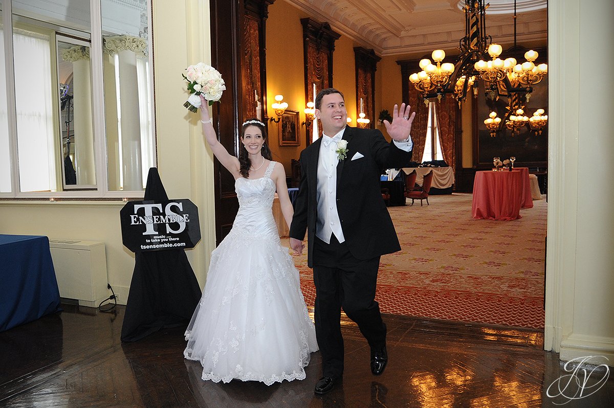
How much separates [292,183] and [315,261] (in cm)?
913

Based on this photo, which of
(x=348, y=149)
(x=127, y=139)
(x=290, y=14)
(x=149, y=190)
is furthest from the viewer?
(x=290, y=14)

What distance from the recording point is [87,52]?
5250mm

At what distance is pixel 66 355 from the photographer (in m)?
3.68

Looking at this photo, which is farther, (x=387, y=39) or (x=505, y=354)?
(x=387, y=39)

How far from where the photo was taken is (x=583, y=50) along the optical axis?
3.20 m

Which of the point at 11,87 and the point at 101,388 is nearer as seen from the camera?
the point at 101,388

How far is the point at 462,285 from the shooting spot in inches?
212

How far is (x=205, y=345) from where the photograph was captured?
3420 mm

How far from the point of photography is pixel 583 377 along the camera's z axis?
3.06 metres

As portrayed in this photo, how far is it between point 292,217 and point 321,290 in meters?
0.56

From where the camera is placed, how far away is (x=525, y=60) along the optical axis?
1675 centimetres

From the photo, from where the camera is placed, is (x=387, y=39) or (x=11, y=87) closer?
(x=11, y=87)

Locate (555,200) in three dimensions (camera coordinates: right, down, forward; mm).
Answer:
(1637, -22, 3354)

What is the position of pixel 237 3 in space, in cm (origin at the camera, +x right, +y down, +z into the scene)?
(-64, -185, 470)

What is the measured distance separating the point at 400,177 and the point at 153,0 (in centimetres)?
1127

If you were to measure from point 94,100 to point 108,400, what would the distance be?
3251 millimetres

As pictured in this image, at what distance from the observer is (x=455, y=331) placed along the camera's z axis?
3.93m

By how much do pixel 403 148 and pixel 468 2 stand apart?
7637mm

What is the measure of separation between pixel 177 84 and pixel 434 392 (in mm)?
3311

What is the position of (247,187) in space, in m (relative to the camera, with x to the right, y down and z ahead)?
(-0.41, -0.11, 3.49)

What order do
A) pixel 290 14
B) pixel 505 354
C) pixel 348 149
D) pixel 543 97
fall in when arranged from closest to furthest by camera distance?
pixel 348 149 < pixel 505 354 < pixel 290 14 < pixel 543 97

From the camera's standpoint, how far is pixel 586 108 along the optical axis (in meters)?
3.21
